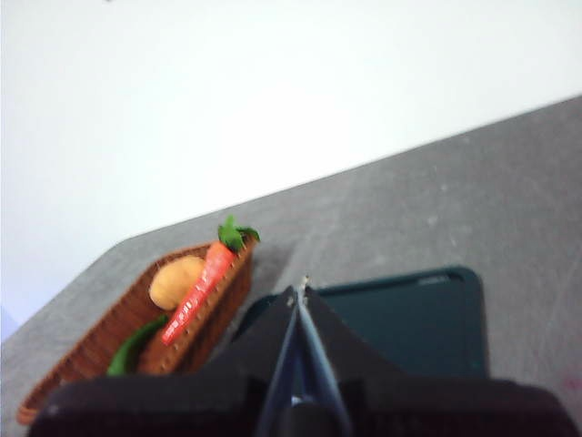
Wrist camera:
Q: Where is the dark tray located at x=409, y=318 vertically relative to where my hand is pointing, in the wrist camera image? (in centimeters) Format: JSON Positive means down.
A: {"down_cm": 15.6}
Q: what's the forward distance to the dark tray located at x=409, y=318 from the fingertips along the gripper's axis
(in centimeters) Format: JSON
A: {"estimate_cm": 22.1}
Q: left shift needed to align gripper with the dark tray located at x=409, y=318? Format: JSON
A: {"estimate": false}
